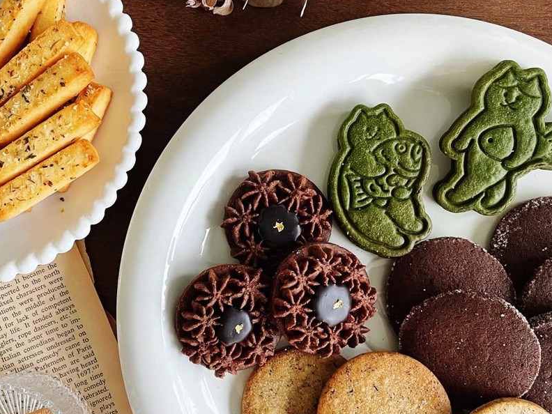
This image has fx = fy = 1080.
The round chocolate cookie at <472, 346> measures 6 cm across.
For the piped chocolate rosette cookie at <227, 319>, the width is 5 cm.
The photo places the round chocolate cookie at <472, 346> at a depth of 48 cm.
